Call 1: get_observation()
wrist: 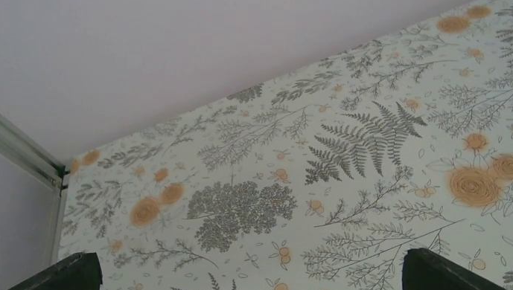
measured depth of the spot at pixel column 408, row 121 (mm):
386
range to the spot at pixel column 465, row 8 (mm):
484
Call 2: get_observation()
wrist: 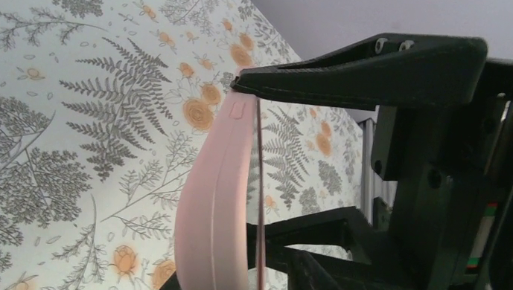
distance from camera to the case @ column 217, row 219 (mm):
62
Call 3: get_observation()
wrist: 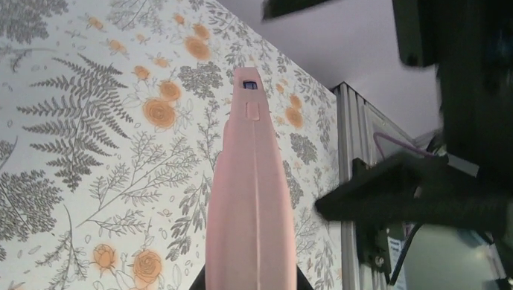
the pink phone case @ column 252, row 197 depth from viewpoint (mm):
66
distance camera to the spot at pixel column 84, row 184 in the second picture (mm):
240
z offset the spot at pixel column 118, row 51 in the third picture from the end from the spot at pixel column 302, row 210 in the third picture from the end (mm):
58
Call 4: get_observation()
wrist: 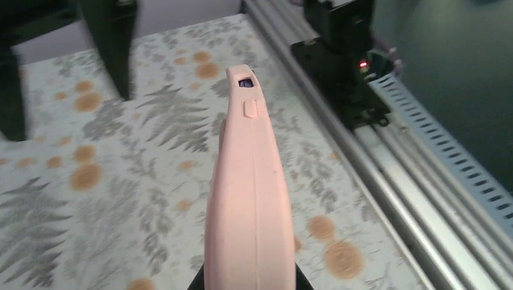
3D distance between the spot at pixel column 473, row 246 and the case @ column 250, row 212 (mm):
371
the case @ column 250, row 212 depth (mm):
65
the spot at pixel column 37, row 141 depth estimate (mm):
446
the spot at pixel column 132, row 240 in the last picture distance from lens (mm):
353
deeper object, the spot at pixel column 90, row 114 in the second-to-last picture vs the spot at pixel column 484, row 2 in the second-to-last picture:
spot at pixel column 90, row 114 in the second-to-last picture
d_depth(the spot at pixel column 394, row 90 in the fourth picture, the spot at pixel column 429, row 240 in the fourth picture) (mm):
141
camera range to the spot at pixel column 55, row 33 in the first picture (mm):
372
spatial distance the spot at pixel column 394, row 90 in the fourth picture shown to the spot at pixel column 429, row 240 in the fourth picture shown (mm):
232
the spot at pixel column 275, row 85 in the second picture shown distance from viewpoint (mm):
118
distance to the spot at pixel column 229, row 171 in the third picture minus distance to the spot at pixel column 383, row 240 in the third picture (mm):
-455
